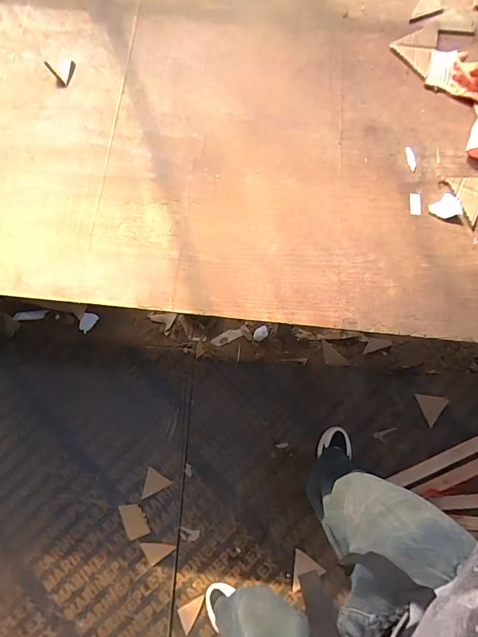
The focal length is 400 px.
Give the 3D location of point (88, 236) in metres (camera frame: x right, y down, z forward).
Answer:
(-0.295, -0.160, 0.780)

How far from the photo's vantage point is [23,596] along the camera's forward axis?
1.19 meters

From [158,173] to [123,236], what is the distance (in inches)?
5.98

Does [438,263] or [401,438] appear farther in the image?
[401,438]

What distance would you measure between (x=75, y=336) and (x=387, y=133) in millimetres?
1152

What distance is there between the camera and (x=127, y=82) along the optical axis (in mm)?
894

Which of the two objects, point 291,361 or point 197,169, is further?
point 291,361

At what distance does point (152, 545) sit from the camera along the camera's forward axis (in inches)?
47.39

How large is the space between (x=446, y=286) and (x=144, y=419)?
959mm

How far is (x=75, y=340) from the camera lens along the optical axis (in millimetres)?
1415

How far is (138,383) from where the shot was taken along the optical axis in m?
1.30

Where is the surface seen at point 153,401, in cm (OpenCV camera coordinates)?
(-27.7, 27.0, 129.3)

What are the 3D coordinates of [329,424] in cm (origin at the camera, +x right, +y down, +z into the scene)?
(29.4, 34.6, 129.4)

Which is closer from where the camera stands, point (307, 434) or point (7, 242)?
point (7, 242)

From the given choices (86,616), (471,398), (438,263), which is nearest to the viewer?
(438,263)

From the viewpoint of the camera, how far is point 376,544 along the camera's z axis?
0.61 m

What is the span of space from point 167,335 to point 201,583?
0.76m

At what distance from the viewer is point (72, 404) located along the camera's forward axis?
1366mm

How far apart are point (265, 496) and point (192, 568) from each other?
0.977 ft

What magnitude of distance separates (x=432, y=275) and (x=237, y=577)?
102.3cm

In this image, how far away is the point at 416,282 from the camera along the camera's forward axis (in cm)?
75.8

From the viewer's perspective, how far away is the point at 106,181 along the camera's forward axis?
80.6 centimetres

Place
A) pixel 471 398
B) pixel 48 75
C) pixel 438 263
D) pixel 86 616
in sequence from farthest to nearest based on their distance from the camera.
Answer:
pixel 471 398
pixel 86 616
pixel 48 75
pixel 438 263
